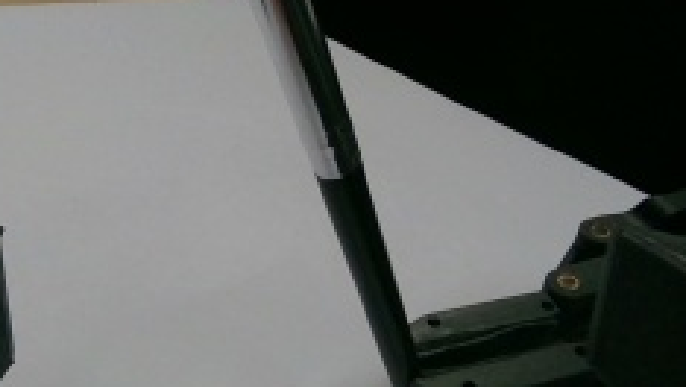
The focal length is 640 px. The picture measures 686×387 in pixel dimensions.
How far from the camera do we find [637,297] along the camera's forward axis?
0.288 feet

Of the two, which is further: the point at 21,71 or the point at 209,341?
the point at 21,71

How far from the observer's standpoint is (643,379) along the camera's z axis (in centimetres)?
8.7

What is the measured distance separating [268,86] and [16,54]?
168 millimetres

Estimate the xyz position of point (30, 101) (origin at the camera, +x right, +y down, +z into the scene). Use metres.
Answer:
(-0.167, -0.050, 0.320)

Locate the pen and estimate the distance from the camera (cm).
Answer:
(321, 142), 9.3 cm

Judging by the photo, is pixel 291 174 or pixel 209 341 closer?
pixel 209 341

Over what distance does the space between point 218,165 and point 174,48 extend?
0.162m

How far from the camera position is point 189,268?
9.87 inches

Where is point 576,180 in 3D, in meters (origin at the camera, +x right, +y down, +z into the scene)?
(0.163, -0.009, 0.487)

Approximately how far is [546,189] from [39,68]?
335 mm

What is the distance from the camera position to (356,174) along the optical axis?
0.098 meters

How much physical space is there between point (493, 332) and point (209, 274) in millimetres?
133

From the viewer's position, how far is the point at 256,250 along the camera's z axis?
0.914 feet

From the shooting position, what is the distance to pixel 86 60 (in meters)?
0.386

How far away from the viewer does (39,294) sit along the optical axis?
0.682 ft

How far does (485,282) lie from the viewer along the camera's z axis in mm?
322

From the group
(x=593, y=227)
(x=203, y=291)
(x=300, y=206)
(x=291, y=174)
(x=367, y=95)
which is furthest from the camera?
(x=367, y=95)
